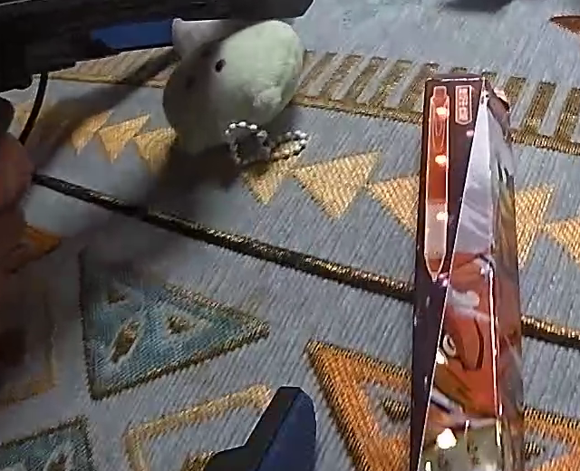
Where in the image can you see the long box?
[467, 336]
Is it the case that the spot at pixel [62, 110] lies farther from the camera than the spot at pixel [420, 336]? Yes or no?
Yes.
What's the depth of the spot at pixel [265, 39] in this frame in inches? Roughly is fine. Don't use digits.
Seven inches.
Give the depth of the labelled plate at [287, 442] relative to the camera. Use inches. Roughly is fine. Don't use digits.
No labelled plate in this image.
